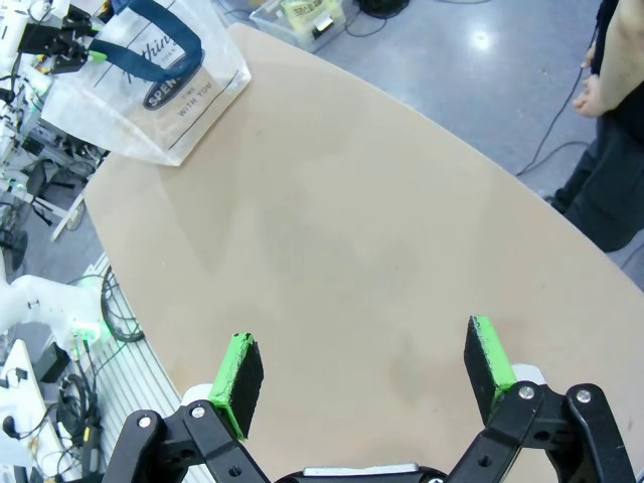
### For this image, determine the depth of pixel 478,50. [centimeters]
153.9 centimeters.

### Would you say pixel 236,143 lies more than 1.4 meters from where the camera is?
no

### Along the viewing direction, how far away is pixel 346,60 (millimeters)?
About 1704 millimeters from the camera.

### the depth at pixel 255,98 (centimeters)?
Estimated at 67.9 centimeters.

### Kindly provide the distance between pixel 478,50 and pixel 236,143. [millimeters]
Around 1506 millimeters, point to point.

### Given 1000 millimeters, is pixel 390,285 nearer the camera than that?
yes

